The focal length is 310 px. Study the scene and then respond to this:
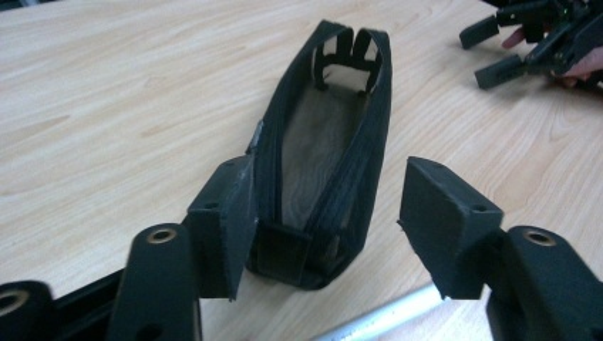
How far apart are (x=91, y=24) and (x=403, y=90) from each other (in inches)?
13.20

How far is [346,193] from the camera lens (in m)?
0.143

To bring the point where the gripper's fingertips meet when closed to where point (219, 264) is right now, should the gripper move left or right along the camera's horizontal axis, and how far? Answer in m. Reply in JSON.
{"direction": "left", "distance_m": 0.029}

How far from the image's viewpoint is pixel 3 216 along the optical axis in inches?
7.41

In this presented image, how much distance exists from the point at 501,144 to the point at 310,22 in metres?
0.255

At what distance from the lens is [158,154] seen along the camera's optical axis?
23.0 cm

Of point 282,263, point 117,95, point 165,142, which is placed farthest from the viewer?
point 117,95

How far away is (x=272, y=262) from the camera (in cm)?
14.1

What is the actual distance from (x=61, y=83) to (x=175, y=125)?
11.5 centimetres

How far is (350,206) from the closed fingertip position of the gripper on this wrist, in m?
0.034

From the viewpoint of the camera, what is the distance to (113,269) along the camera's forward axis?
6.94 inches

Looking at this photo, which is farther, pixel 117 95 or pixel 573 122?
pixel 573 122

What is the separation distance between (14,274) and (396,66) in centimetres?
35.8

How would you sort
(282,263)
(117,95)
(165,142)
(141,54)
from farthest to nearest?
(141,54) → (117,95) → (165,142) → (282,263)

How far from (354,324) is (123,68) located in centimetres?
29.1

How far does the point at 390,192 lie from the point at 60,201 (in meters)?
0.225

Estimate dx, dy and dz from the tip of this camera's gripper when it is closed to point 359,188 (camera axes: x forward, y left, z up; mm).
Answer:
(36, -18, -1)

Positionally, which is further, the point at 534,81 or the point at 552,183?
the point at 534,81

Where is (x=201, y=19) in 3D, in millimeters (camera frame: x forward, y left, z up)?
(357, 117, 177)

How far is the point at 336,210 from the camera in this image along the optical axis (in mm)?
139

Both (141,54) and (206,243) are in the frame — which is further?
(141,54)

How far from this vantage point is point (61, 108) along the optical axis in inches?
9.76

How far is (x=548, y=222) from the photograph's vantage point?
0.230 metres

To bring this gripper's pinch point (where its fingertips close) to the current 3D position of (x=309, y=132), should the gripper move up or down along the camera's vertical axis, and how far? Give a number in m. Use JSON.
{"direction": "up", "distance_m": 0.039}

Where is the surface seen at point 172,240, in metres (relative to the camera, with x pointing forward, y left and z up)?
(0.068, 0.028, -0.015)

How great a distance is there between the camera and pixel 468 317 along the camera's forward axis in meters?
0.182

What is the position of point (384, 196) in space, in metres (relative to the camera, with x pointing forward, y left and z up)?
(0.229, -0.061, -0.019)
